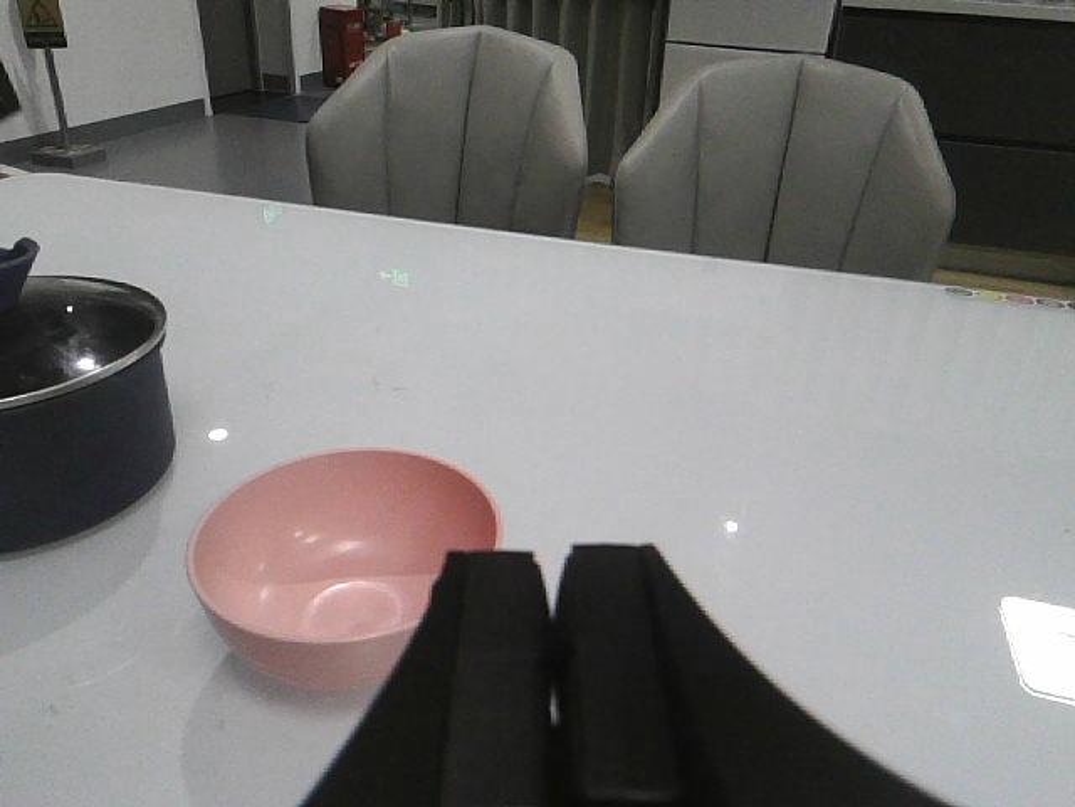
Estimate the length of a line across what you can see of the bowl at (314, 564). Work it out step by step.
Actual size ≈ 13.1 cm
Edges: (243, 656), (415, 454)
Apparent size = √((415 − 243)² + (656 − 454)²) = 265 px
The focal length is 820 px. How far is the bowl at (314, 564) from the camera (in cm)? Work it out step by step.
Distance from the camera = focal length × actual size / apparent size = 820 × 13.1 / 265 = 40.5 cm
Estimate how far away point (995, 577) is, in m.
0.457
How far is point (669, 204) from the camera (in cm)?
126.3
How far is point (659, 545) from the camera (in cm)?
46.5
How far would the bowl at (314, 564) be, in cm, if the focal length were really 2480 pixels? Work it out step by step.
Distance from the camera = focal length × actual size / apparent size = 2480 × 13.1 / 265 = 122.6 cm
